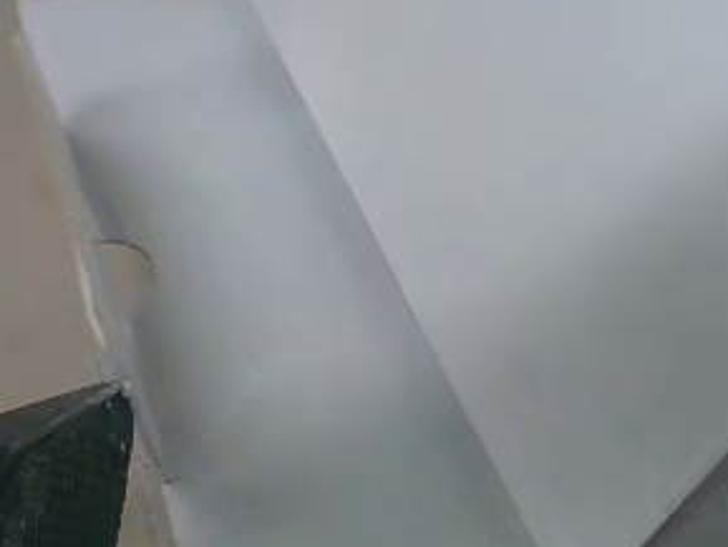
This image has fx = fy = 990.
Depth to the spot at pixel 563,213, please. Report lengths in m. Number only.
0.098
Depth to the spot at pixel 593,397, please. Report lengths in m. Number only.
0.095
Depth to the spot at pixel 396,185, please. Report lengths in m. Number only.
0.127
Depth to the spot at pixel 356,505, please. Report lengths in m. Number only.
0.114
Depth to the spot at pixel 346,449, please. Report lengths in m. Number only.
0.118
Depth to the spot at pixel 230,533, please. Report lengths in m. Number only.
0.114
